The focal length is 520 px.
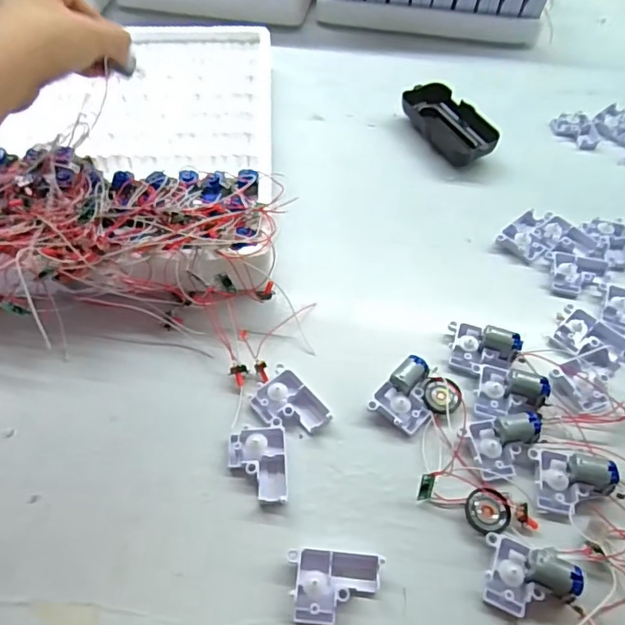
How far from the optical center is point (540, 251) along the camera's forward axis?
438 mm

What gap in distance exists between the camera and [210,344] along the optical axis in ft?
1.236

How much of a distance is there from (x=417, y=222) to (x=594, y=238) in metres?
0.151

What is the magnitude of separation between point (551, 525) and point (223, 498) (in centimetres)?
19.8

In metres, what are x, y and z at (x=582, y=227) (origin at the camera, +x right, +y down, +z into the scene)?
(0.239, -0.075, 0.459)

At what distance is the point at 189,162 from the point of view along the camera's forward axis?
46.5 cm

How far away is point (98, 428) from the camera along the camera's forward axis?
13.27 inches

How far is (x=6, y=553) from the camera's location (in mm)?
293

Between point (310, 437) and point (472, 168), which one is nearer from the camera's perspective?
point (310, 437)

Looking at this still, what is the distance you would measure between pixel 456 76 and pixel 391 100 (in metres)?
0.093

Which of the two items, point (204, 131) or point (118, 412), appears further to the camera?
point (204, 131)

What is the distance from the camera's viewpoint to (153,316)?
37.9cm

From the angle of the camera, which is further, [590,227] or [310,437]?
[590,227]

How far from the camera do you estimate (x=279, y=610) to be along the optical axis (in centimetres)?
28.1

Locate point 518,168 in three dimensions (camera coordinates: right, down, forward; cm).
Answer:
(20.5, -14.4, 51.6)

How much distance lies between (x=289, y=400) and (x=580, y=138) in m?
0.421

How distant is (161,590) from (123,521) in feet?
0.148

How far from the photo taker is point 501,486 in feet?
1.059

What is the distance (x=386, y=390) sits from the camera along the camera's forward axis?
0.350m

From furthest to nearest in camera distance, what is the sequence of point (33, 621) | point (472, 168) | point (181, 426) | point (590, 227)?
1. point (472, 168)
2. point (590, 227)
3. point (181, 426)
4. point (33, 621)

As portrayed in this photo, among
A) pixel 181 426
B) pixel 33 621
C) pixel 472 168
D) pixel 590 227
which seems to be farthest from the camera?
pixel 472 168

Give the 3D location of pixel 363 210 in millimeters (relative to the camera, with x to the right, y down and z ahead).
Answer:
(46, -93, 468)

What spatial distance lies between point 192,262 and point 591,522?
0.305m
